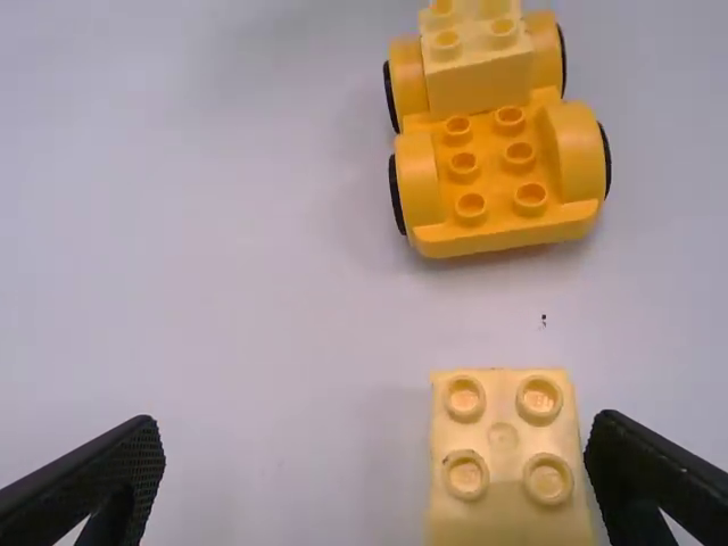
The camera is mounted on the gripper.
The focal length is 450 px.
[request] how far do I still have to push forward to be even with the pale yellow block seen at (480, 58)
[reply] approx. 75 mm
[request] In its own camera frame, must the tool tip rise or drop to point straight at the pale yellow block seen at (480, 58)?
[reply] up
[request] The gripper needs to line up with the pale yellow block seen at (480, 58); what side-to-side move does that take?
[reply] right 31 mm
